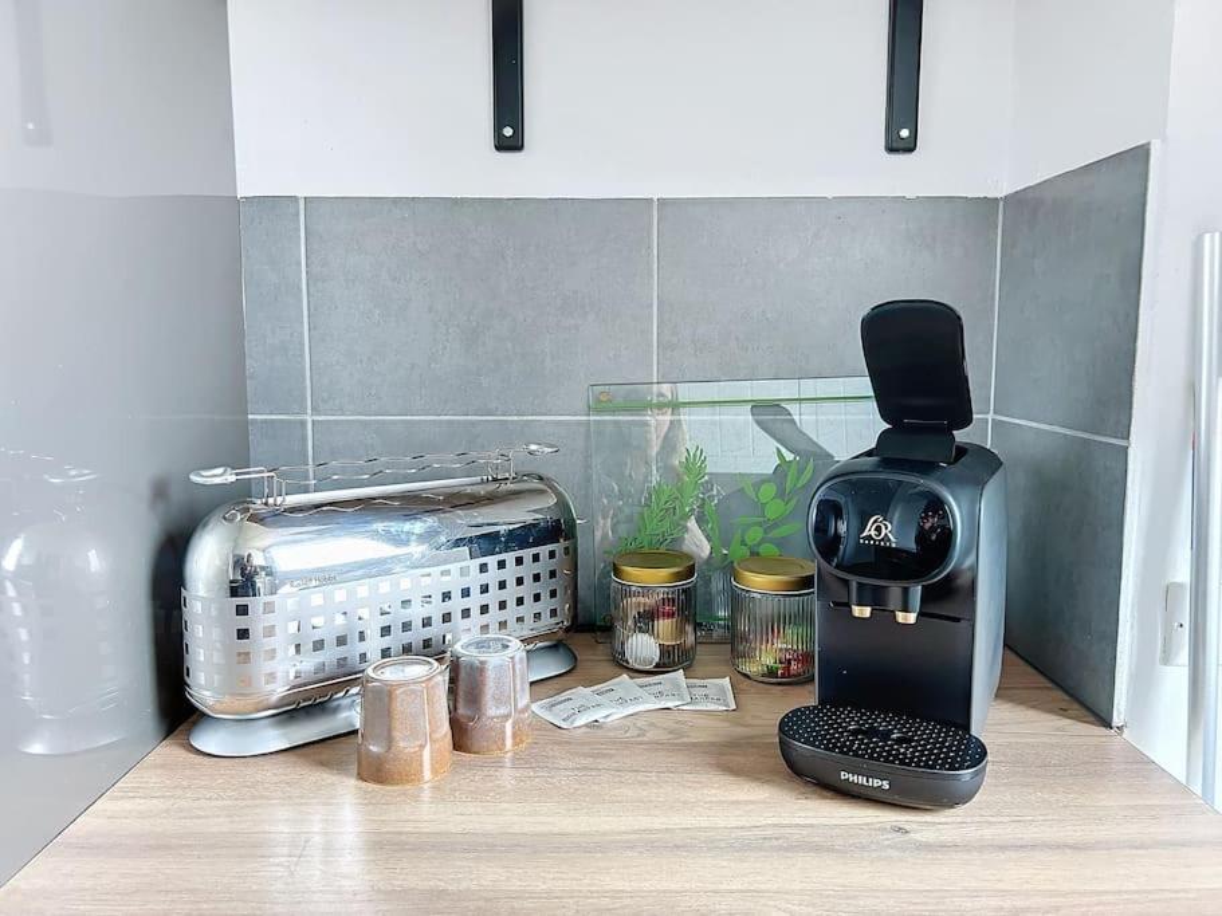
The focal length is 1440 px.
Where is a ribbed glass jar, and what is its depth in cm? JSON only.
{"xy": [773, 618], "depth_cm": 129.6}
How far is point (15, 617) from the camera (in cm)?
98.3
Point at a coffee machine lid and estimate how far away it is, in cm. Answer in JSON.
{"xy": [918, 365], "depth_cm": 113.4}
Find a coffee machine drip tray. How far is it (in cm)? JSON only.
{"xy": [883, 755], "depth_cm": 106.5}
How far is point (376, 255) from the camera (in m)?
1.405
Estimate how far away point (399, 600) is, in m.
1.204
